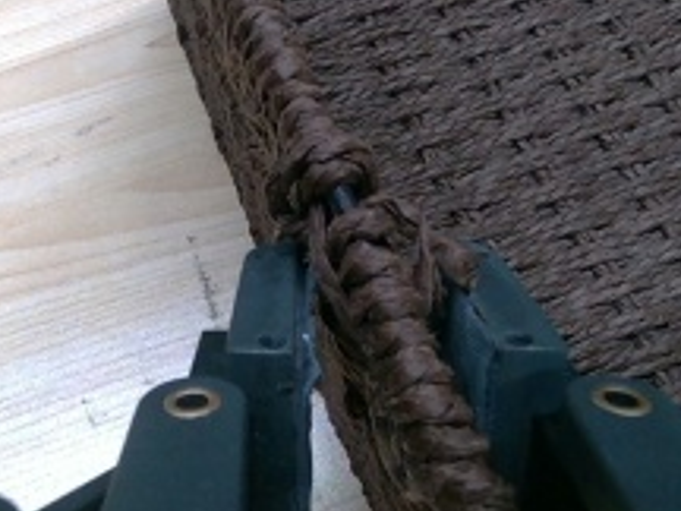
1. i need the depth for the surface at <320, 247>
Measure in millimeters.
96 millimetres
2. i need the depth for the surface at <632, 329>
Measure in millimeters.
187 millimetres
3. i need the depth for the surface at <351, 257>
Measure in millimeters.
90 millimetres
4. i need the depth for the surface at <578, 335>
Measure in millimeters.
186 millimetres
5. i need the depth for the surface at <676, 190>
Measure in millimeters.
207 millimetres
